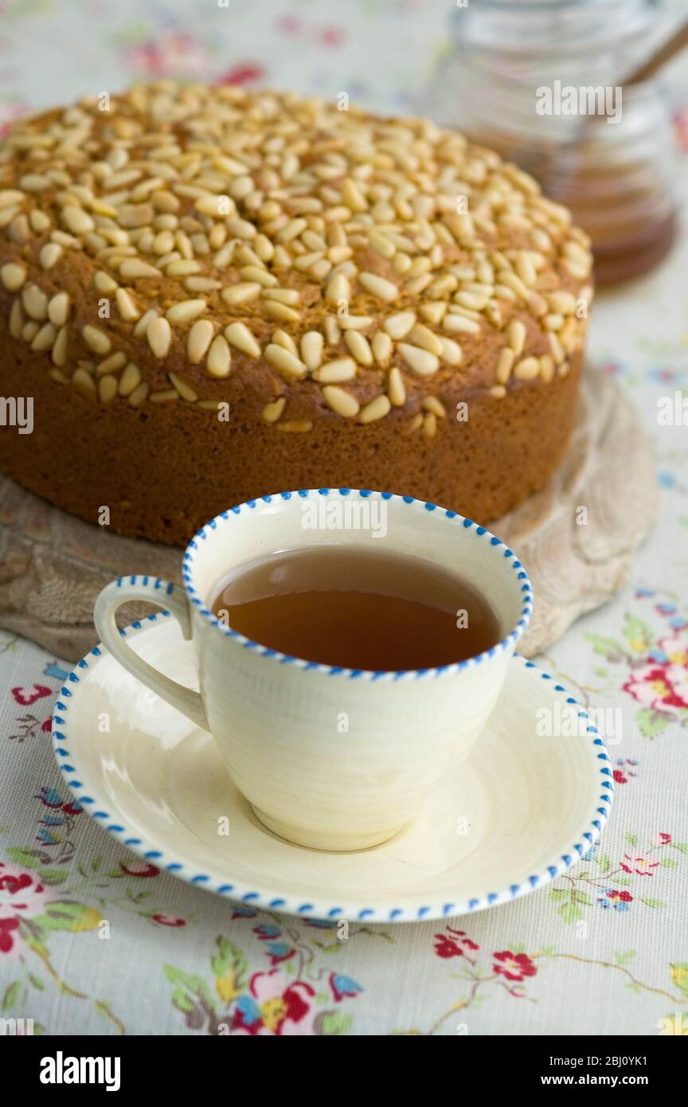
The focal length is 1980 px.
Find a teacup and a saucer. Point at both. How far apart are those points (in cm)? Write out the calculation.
Teacup: at (316, 698), depth ≈ 46.9 cm
Saucer: at (381, 882), depth ≈ 49.3 cm
Gap in the image plane ≈ 5.0 cm
Depth gap = 49.3 - 46.9 = 2.4 cm
Distance = √(gap in the image plane² + depth gap²) = √(5.0² + 2.4²) = 5.5 cm
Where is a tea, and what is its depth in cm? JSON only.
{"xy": [356, 609], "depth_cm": 50.9}
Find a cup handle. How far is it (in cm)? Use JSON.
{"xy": [127, 651], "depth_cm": 50.7}
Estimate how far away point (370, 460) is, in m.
0.61
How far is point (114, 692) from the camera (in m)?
0.53
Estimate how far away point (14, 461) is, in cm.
64.2
